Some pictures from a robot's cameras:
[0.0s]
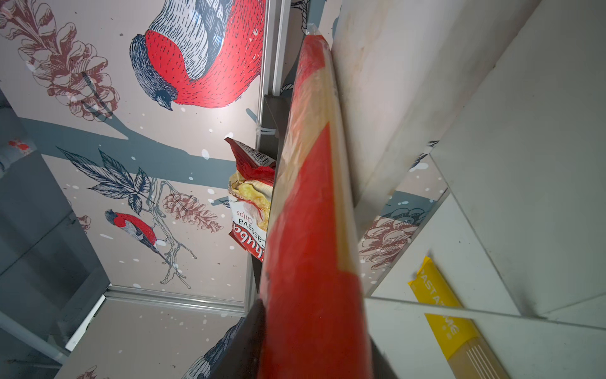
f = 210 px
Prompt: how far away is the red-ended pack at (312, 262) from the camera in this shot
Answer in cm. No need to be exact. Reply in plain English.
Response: It's 7 cm away.

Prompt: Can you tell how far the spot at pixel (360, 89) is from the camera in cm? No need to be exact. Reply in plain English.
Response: Looks like 10 cm.

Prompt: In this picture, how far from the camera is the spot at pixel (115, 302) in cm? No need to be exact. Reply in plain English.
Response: Depth: 79 cm.

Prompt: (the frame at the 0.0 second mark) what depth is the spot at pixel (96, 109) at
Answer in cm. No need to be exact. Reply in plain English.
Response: About 44 cm.

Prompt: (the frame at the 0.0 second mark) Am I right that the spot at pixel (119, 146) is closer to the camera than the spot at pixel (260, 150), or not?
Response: No.

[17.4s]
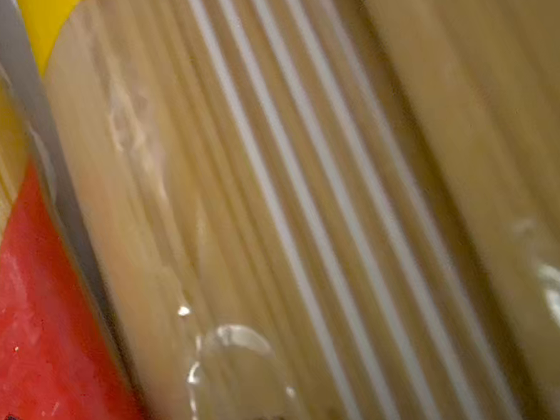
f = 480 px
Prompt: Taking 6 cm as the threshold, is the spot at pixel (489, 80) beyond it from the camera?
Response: Yes.

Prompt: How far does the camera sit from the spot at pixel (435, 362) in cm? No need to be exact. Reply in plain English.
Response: I'd say 8 cm.

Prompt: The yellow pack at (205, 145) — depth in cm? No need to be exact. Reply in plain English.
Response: Its depth is about 10 cm.

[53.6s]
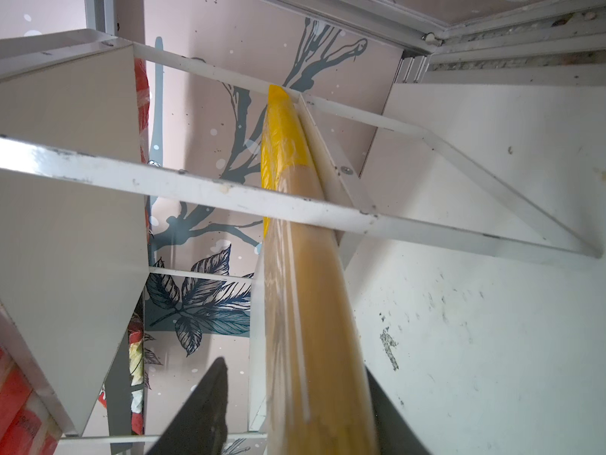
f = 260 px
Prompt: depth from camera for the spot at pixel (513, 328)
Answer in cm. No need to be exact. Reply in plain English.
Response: 20 cm, roughly.

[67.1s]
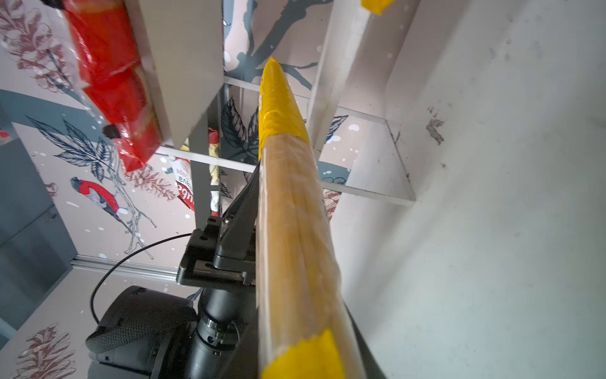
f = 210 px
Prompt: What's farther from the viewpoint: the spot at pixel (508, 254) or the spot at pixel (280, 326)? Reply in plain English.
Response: The spot at pixel (508, 254) is further.

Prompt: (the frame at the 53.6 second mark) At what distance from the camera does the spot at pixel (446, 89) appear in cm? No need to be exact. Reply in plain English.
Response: Somewhere near 30 cm.

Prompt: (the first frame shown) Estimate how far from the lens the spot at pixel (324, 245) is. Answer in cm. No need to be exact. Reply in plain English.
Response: Somewhere near 7 cm.

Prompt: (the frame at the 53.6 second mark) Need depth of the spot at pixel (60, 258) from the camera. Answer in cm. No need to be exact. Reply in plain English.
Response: Maybe 17 cm.

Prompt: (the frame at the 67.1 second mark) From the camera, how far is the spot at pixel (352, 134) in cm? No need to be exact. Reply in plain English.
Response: It's 57 cm away.

